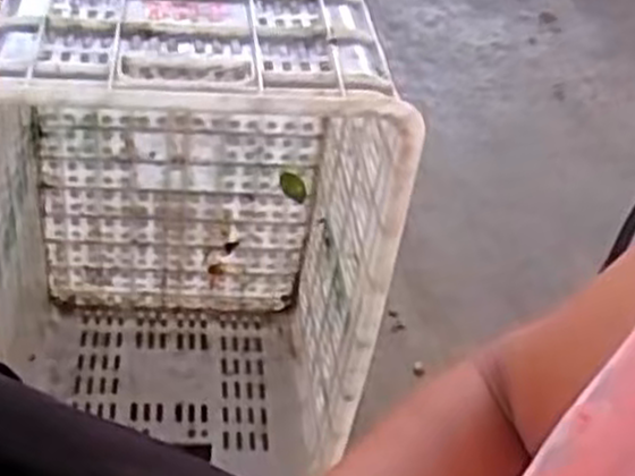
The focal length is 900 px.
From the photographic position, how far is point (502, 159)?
1484 millimetres

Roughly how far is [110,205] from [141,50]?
36.1 centimetres

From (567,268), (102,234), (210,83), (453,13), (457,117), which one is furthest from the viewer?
(453,13)

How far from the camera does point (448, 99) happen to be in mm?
1571

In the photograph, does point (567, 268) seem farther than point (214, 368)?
Yes

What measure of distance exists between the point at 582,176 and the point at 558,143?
0.307 feet

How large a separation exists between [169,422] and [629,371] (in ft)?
2.622

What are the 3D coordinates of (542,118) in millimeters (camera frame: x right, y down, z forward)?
(375, -203, 1586)

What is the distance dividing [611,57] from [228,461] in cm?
112.9

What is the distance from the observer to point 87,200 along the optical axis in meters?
1.002

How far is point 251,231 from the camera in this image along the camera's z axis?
1.058m

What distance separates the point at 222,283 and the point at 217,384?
0.126m

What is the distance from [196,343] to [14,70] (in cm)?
53.3

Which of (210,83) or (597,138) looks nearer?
(210,83)

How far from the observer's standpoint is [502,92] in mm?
1619

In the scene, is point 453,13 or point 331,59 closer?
point 331,59

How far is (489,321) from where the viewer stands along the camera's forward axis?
1.261 m

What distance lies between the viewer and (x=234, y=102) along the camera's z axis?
0.647 metres

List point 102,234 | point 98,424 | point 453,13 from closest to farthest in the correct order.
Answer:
point 98,424
point 102,234
point 453,13

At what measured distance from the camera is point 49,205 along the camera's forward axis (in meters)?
1.000

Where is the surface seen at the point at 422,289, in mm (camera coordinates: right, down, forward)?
(134, 66, 1210)

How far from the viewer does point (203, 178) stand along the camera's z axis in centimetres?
100.4

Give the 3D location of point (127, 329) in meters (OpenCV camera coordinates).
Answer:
(-0.234, 0.113, 1.100)
